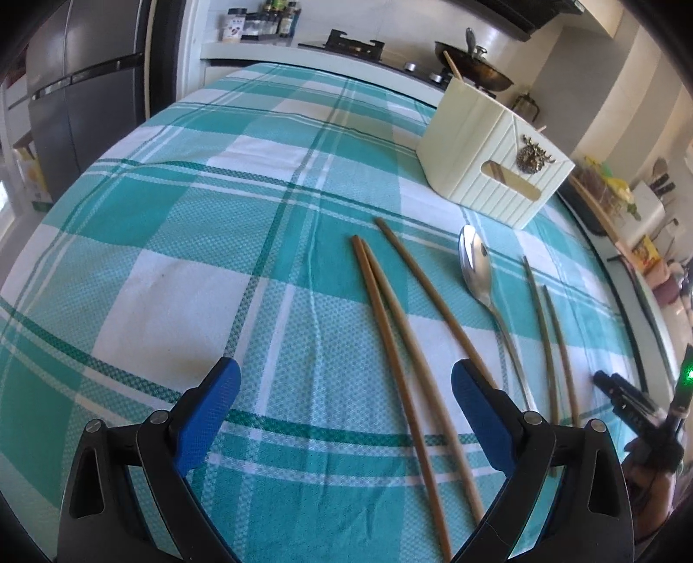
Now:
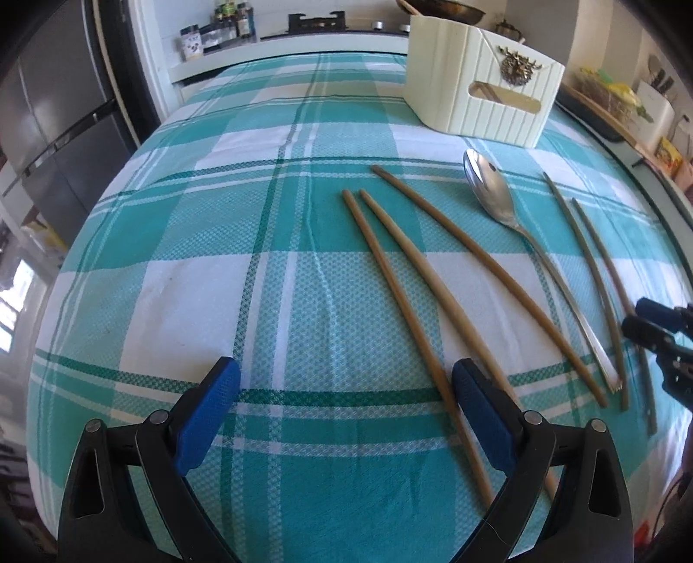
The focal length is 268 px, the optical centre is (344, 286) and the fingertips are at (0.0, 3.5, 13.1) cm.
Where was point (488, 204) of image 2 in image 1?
[471, 283]
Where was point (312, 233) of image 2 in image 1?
[312, 271]
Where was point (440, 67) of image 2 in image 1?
[464, 139]
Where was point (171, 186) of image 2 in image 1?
[179, 174]
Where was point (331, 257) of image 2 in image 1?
[325, 300]
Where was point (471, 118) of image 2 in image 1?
[473, 192]
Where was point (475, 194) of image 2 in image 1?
[462, 270]
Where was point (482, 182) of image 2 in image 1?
[471, 264]
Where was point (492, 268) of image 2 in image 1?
[462, 340]
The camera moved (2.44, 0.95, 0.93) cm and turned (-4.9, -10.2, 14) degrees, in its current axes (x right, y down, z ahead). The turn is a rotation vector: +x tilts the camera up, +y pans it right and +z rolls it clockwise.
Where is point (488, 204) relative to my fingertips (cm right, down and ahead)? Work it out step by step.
Same point in image 1: (471, 283)
Lens distortion: too large to triangulate
Depth ~ 16.1 cm
Right of the camera ~ 10.0 cm
Down from the camera ~ -5.7 cm
From the fingertips = (right, down, depth) - fingertips = (10.0, -5.7, 16.1) - (0.0, 3.5, 13.1) = (10.0, -9.2, 3.0) cm
Would the fingertips close on that exact spot? no
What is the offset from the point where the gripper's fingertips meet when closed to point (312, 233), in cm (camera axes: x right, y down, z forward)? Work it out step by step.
Same point in image 1: (312, 271)
Lens distortion: small
With the camera's turn undone = (312, 271) rotated by (4.9, 10.2, -14) degrees = (354, 251)
Shift in x = 354 - 312 = 42 px
Pixels from centre = 354 - 344 = 10 px
Depth = (focal length * move right - pixels from centre * move ahead) / shift = (268 * 2.44 - 10 * 0.93) / 42 = (653.92 - 9.3) / 42 = 644.62 / 42 = 15.3 cm
Right of the camera = (x - centre x) * depth / focal length = (312 - 344) * 15.3 / 268 = -1.8 cm
Down from the camera = (y - centre y) * depth / focal length = (233 - 286) * 15.3 / 268 = -3.0 cm
From the fingertips = (right, down, depth) - fingertips = (-1.8, -3.0, 15.3) - (0.0, 3.5, 13.1) = (-1.8, -6.5, 2.2) cm
Would the fingertips close on that exact spot? no
